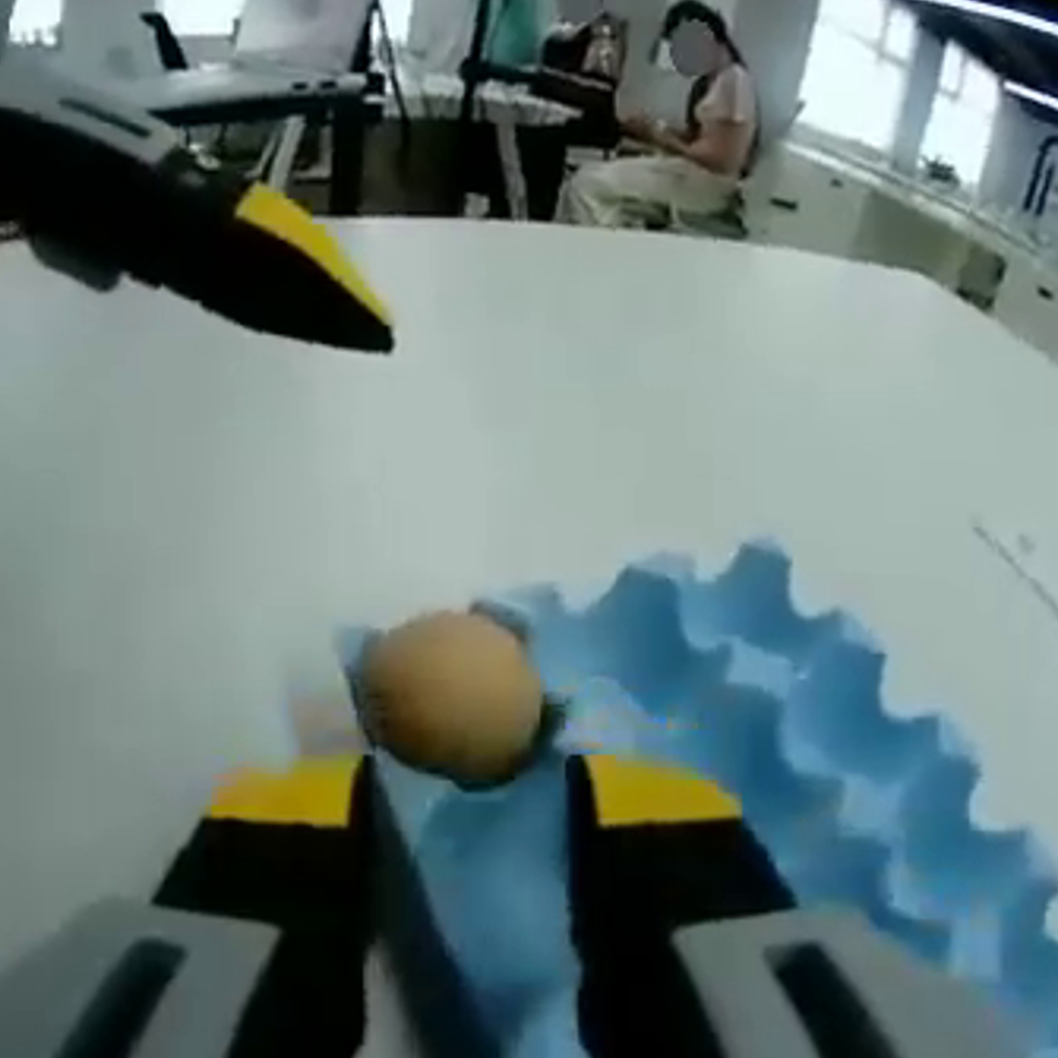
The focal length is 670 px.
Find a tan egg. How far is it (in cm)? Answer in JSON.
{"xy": [446, 680], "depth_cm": 12.9}
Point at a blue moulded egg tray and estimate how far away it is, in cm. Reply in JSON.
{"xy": [705, 677], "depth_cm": 16.2}
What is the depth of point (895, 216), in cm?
247.3
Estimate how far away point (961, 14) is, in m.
3.716
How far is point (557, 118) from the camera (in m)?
1.963
